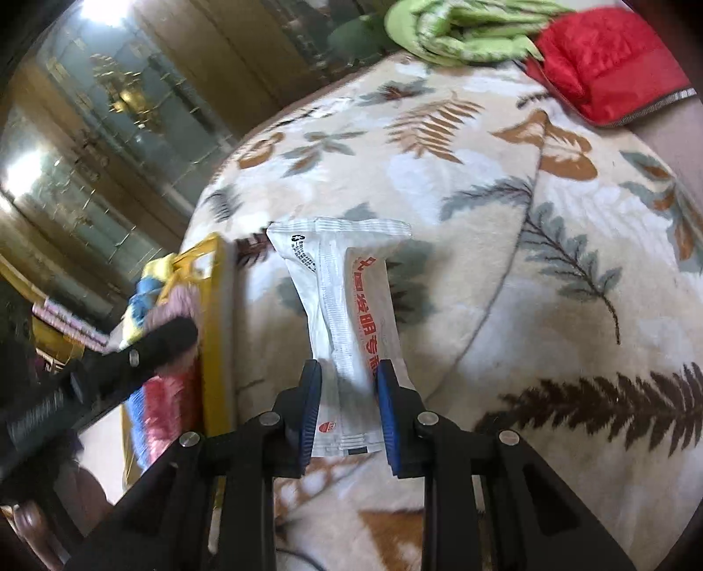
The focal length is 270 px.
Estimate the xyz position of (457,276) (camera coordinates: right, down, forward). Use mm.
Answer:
(76, -15, 179)

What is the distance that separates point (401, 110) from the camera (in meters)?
0.333

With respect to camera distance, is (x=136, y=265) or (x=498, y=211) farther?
(x=136, y=265)

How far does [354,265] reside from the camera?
11.4 cm

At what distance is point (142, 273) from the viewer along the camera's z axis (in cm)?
138.4

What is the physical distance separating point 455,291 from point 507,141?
0.199 metres

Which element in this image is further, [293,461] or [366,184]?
[366,184]

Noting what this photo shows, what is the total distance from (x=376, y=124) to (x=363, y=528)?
0.448m

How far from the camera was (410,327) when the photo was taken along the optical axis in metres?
0.177

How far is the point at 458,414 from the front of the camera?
138 millimetres

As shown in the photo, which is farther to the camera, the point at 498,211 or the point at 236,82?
the point at 236,82

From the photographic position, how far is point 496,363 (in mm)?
143

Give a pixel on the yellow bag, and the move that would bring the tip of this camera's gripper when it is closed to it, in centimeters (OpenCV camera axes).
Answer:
[211,308], offset (-12.8, -2.6, 9.9)

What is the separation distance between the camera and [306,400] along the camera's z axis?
8.8 cm

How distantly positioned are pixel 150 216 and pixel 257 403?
4.657ft

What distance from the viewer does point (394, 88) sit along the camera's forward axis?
396mm

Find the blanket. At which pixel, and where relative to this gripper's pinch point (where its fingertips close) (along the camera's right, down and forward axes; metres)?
(571, 286), offset (0.150, -0.044, 0.008)

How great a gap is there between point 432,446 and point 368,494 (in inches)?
4.24

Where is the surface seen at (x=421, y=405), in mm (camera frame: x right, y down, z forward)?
(24, 36, 83)
